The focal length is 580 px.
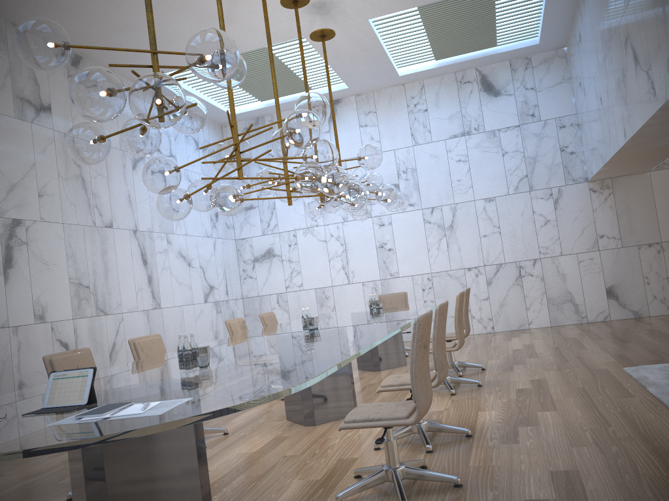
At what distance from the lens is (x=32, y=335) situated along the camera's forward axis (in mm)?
6786

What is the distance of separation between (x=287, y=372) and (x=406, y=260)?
8.68 metres

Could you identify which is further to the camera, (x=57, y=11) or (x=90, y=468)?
(x=57, y=11)

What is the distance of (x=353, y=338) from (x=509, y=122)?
798 centimetres

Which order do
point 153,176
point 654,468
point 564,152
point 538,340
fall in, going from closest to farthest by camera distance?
point 654,468
point 153,176
point 538,340
point 564,152

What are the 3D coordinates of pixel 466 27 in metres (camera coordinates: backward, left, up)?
(-9.36, -2.14, 3.61)

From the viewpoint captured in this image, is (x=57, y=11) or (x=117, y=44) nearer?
(x=57, y=11)

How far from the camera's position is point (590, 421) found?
421 centimetres

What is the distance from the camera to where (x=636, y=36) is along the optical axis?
19.6 ft

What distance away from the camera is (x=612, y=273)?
33.6 ft

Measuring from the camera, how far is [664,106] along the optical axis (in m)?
5.51

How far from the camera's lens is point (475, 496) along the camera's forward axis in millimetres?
3089

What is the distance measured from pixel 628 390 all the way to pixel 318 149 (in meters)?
3.35

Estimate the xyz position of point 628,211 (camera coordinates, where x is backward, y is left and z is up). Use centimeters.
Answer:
(-1018, -517, 68)

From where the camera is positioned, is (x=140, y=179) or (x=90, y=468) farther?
(x=140, y=179)

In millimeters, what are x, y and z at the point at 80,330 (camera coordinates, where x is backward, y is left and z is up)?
(-7537, 3310, -1041)

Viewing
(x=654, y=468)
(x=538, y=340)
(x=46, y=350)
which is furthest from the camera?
(x=538, y=340)

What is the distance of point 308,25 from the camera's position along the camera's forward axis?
8.32 meters

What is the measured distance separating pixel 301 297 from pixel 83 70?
9.18 metres

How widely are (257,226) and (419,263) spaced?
3.49 meters

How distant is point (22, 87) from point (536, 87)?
8412 mm

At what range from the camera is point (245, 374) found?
2886mm

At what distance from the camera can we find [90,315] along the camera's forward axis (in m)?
7.76
